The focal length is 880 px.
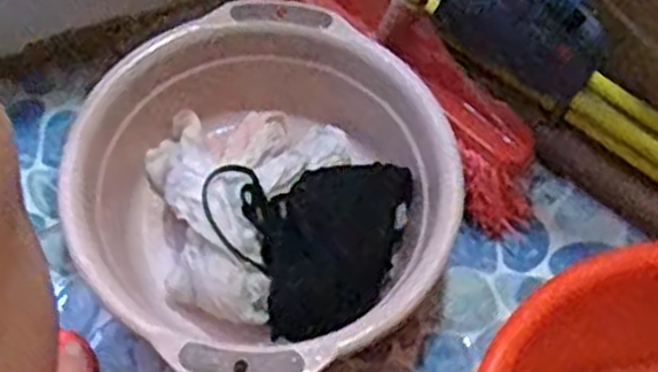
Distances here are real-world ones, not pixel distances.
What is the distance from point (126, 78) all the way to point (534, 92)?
0.348 meters

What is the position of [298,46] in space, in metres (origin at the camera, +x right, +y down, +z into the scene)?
(-0.027, -0.122, 0.765)

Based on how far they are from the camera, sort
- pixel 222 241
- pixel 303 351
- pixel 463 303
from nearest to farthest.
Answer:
pixel 303 351 → pixel 222 241 → pixel 463 303

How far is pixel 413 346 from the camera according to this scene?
73.6 centimetres

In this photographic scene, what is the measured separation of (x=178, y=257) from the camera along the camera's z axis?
72.1 centimetres

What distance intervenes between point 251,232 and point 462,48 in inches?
9.43

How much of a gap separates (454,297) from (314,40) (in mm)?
253

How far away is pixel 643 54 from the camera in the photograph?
0.724m

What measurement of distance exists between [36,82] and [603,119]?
20.87 inches

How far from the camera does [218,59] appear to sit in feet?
2.458

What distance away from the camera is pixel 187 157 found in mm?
721

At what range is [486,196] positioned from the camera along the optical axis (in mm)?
739

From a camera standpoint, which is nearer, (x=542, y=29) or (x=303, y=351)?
(x=303, y=351)

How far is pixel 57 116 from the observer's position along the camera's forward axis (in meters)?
0.806

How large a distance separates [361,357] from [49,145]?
0.339m

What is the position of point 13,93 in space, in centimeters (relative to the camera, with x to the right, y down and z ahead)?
(-30.3, -8.8, 83.7)

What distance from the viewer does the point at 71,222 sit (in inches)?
25.08

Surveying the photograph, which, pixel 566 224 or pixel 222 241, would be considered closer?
pixel 222 241

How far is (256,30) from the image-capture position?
2.462 ft

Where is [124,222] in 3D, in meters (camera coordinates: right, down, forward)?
(-0.182, 0.032, 0.777)

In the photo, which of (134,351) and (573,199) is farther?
(573,199)

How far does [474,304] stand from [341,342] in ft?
0.581

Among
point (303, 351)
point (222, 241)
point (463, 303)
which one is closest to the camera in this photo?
point (303, 351)
